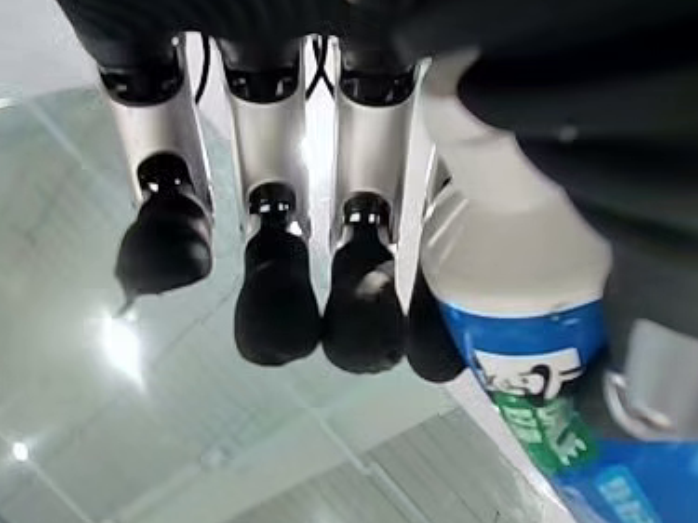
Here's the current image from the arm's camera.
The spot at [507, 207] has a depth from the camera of 7 cm.
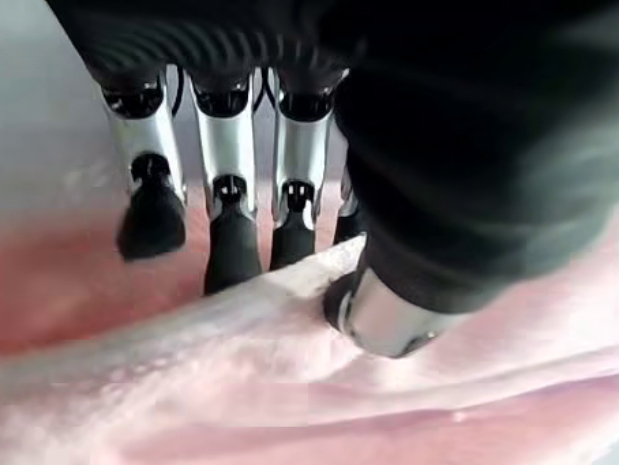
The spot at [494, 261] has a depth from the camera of 7 cm.
